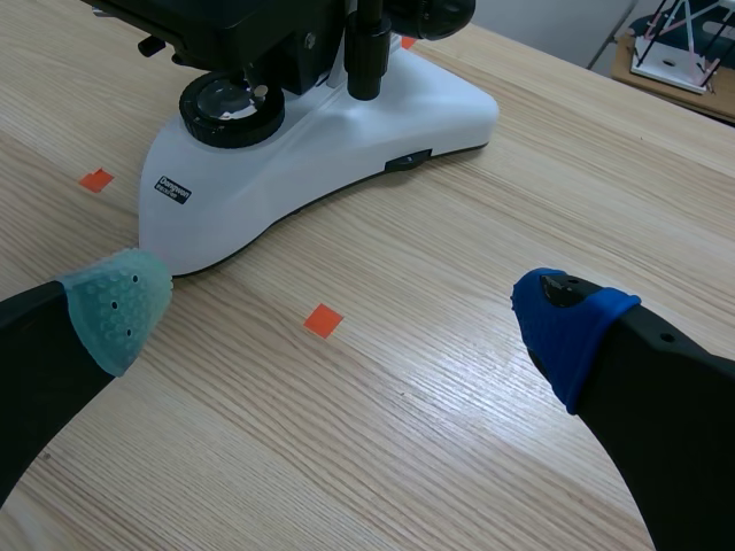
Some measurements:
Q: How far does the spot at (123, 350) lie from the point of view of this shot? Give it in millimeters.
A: 100 mm.
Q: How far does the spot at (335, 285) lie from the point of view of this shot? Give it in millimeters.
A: 314 mm.
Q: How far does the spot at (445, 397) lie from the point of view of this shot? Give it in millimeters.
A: 279 mm.
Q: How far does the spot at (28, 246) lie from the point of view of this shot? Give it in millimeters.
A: 308 mm.
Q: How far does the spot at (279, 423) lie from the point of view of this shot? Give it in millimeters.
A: 263 mm.
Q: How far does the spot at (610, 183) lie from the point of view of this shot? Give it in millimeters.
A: 393 mm.
